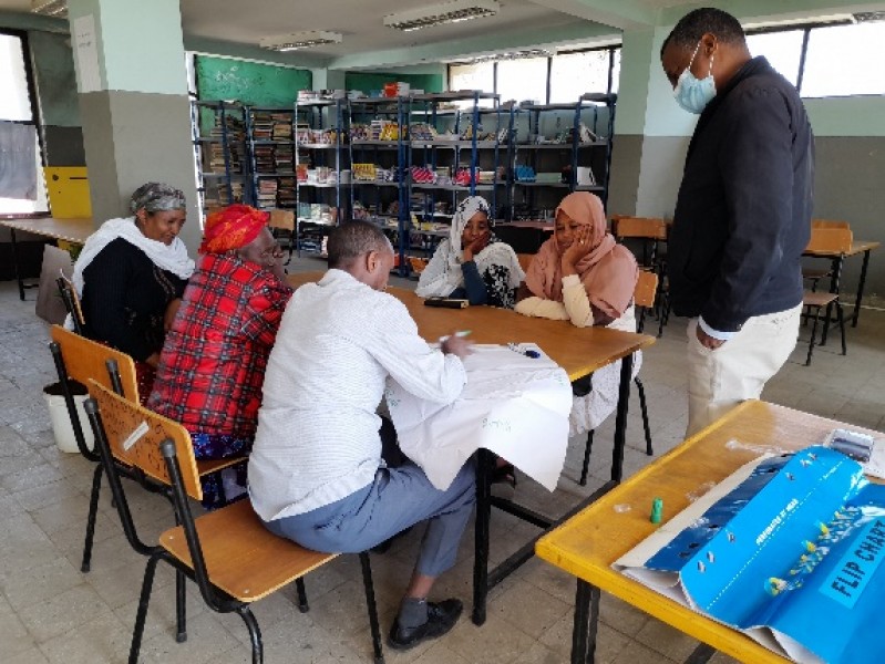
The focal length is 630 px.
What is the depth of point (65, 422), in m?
2.879
